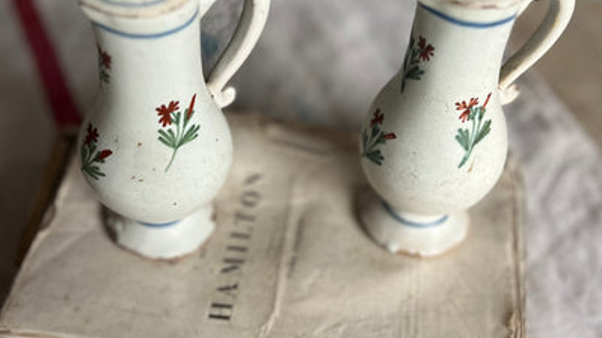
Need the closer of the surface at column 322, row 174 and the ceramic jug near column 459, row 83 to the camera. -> the ceramic jug near column 459, row 83
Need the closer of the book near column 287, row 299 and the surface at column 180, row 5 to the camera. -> the surface at column 180, row 5
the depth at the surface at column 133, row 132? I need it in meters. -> 0.438 m
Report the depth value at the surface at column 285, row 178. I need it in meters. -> 0.519 m
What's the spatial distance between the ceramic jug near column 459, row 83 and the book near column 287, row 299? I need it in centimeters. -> 10.8 cm
